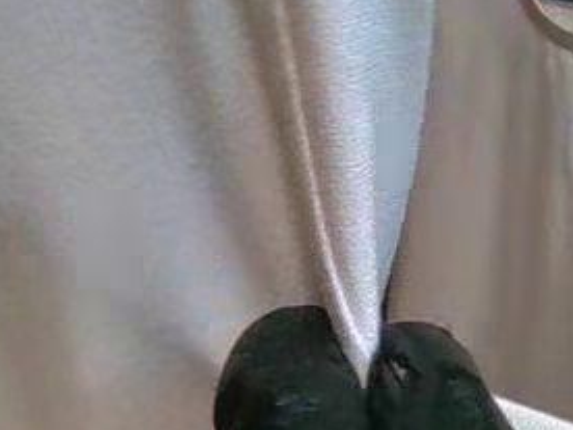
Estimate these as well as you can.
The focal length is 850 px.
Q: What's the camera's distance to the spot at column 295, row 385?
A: 2.8 inches.
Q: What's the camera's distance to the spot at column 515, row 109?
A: 26.8 inches.
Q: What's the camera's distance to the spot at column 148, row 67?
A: 4.0 inches.
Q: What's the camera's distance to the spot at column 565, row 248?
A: 27.1 inches.
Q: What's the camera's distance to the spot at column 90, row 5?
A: 4.1 inches.
